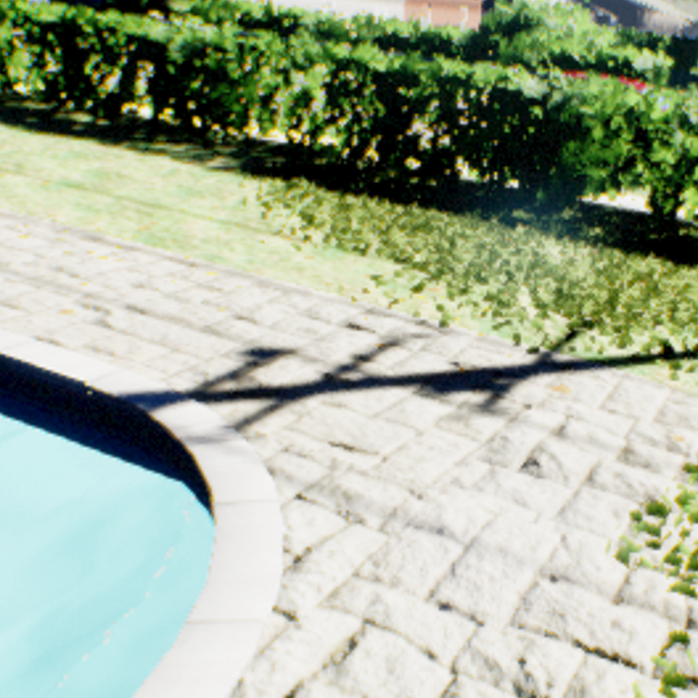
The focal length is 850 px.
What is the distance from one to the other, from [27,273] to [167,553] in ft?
10.9

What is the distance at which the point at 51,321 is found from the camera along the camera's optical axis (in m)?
7.05

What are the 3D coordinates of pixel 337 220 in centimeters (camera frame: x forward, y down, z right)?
(1041, -152, -6)

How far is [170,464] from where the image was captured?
5622 mm

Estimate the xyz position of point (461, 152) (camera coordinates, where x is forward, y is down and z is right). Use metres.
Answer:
(12.05, -2.80, 1.67)

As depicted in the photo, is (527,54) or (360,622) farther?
(527,54)

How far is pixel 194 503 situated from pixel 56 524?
1.78 m

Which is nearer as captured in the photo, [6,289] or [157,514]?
[157,514]

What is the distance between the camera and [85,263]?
8475mm

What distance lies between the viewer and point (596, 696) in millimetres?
3294

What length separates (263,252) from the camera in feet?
30.0

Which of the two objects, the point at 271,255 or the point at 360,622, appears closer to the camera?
the point at 360,622

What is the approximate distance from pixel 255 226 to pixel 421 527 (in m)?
6.30

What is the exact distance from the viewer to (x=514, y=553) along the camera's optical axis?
13.8ft

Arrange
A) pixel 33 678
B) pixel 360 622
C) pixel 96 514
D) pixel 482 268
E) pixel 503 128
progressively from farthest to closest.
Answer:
pixel 503 128, pixel 482 268, pixel 33 678, pixel 96 514, pixel 360 622

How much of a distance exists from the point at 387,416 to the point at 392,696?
8.16ft

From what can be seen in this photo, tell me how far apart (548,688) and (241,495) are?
1975mm

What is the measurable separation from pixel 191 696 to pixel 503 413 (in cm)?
303

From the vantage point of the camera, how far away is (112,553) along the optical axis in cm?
646

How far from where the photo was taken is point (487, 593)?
3921 mm

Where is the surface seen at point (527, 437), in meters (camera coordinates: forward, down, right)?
(5.39, 0.58, 1.18)

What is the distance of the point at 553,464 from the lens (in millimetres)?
5075

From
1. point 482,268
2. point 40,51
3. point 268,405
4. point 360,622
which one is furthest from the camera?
point 40,51
